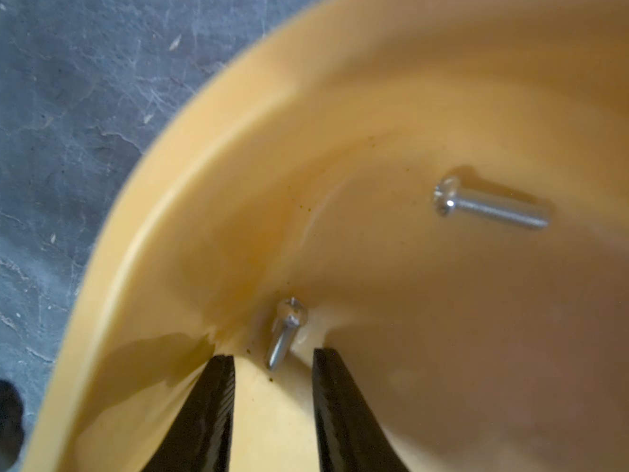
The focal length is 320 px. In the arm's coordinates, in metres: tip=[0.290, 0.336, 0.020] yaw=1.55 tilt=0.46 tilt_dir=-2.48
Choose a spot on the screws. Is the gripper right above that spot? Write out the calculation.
Screws: pixel (283, 331)
Spot straight below the gripper: (281, 366)
Error right in the image ≈ 0.002 m
Error up in the image ≈ 0.013 m
Image right, in the arm's axes = (cos(yaw), sin(yaw)) = (cos(1.55), sin(1.55)) = (0.021, 1.000)
Image up, in the arm's axes = (-sin(yaw), cos(yaw)) = (-1.000, 0.021)
Move = error right × image right + error up × image up = 0.002 × (0.021, 1.000) + 0.013 × (-1.000, 0.021) = (-0.013, 0.002) m
New position = tip + move = (0.290, 0.336) + (-0.013, 0.002) = (0.277, 0.338) m
Distance to move = √((-0.013)² + 0.002²) = 0.013 m
Lined up (within 0.02 m)? 0.013 < 0.02, so yes
